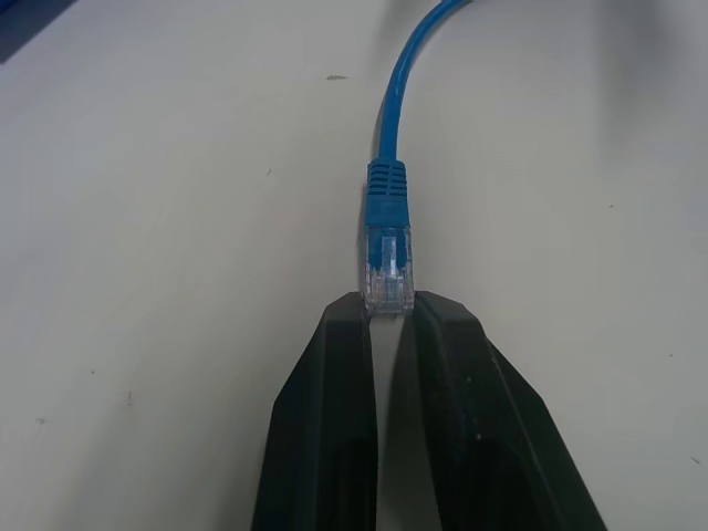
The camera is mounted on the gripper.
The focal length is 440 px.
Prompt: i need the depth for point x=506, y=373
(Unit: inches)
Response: 2.7in

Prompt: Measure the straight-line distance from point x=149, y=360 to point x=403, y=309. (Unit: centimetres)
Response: 5.9cm

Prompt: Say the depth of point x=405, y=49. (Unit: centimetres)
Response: 14.0cm

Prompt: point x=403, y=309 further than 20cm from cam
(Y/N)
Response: N

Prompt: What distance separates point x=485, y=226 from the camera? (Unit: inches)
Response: 4.4in

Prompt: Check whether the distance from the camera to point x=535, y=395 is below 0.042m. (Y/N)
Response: N

